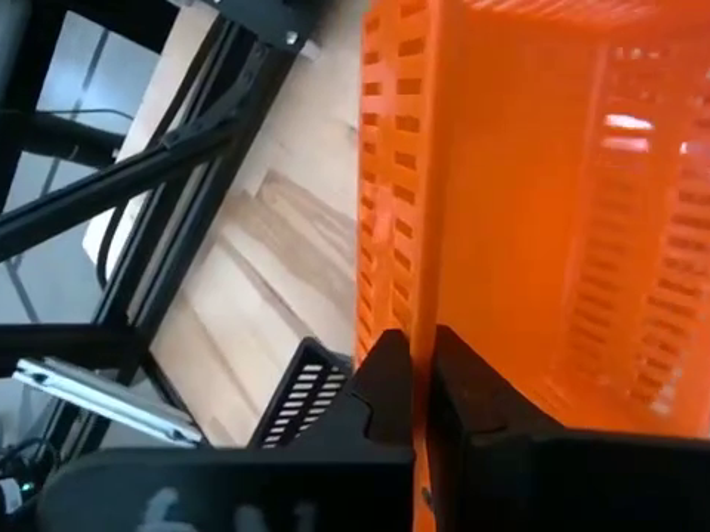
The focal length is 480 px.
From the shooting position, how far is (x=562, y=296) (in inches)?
7.82

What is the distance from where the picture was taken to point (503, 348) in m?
0.192

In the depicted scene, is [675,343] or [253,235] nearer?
[675,343]

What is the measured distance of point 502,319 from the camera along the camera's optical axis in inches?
7.47

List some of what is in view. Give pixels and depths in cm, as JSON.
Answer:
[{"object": "orange basket", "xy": [587, 222], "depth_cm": 19.2}]

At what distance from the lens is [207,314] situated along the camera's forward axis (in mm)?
424

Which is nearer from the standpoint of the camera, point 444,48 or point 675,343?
point 444,48

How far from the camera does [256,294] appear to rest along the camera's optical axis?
390mm

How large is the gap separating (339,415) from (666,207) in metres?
0.162

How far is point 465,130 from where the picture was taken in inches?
6.66

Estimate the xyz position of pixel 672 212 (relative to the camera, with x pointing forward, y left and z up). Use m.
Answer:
(0.171, -0.113, 0.019)

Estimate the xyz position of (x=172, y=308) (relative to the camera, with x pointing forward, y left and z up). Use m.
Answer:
(0.455, 0.176, -0.041)

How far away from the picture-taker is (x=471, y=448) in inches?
2.40

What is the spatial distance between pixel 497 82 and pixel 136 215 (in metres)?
0.407

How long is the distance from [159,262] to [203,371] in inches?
4.50

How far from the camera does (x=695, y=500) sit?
3.5 cm

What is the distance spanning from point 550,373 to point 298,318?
20.3cm

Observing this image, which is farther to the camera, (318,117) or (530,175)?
(318,117)
